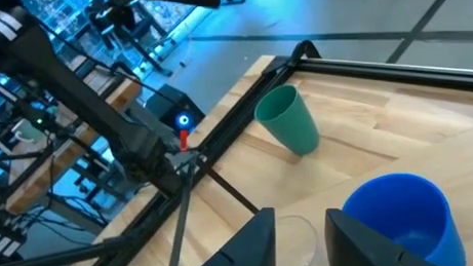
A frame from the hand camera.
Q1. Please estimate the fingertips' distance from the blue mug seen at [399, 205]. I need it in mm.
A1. The blue mug seen at [399, 205] is 210 mm away.

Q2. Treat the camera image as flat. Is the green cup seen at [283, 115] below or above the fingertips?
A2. In the camera image, the green cup seen at [283, 115] is above the fingertips.

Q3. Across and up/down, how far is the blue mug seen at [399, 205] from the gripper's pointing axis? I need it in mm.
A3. In the tool frame, pointing the fingers straight at the blue mug seen at [399, 205] calls for a shift of 97 mm to the right and 82 mm down.

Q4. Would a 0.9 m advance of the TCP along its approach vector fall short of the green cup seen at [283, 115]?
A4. No.

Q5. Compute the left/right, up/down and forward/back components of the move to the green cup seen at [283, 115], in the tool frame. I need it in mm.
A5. The fingertips will meet the green cup seen at [283, 115] after a gripper-frame move of 2 mm to the left, 49 mm down and 390 mm forward.

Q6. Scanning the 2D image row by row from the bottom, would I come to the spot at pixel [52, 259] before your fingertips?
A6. Yes.

